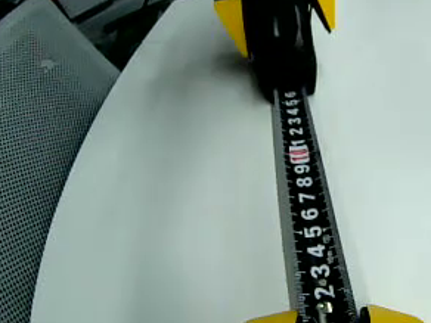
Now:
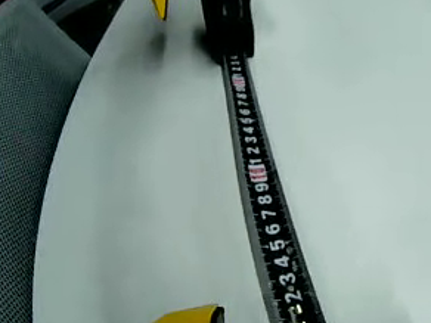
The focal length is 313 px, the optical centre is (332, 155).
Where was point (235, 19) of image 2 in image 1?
[291, 40]
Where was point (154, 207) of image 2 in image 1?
[166, 292]
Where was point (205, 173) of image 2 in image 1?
[237, 257]
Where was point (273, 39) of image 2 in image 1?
[336, 69]
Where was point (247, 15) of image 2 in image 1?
[304, 37]
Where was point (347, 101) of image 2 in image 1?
out of view
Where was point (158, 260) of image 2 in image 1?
out of view
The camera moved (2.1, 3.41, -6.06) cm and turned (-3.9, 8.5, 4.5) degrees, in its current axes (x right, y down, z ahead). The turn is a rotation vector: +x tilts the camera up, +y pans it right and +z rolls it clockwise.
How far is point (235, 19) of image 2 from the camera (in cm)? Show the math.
Match in image 1: (291, 40)
Lens distortion: too large to triangulate
Depth by eye ≈ 25.7 cm
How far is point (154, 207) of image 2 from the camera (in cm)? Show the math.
Match in image 1: (166, 292)
Lens distortion: too large to triangulate
Depth by eye ≈ 18.5 cm
